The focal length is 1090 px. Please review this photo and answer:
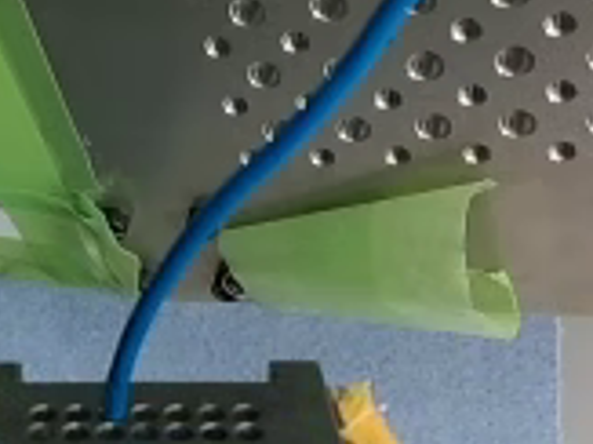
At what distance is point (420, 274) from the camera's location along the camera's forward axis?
0.33 metres

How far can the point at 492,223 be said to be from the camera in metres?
0.32

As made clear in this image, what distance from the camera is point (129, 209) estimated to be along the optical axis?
0.34 meters

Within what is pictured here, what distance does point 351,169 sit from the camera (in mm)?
314

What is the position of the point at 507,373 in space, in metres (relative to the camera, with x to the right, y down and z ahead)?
(0.079, 0.058, 0.432)

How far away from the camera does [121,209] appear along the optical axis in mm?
344

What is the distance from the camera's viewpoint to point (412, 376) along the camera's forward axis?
43.5 cm

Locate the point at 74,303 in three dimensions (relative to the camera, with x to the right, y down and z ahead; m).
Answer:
(-0.085, 0.031, 0.415)

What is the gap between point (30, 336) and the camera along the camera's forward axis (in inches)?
16.87

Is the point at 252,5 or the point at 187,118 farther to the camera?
the point at 187,118

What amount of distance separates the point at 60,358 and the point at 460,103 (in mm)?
215

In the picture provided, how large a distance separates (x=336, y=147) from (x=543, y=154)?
0.05 meters

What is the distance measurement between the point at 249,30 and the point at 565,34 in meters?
0.07

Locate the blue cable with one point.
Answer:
(332, 81)

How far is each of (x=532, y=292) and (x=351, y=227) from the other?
2.37 inches

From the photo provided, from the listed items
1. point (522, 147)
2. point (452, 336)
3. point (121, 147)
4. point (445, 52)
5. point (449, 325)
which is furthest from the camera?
point (452, 336)

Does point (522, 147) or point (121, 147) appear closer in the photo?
point (522, 147)

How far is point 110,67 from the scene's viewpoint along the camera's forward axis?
0.30 metres
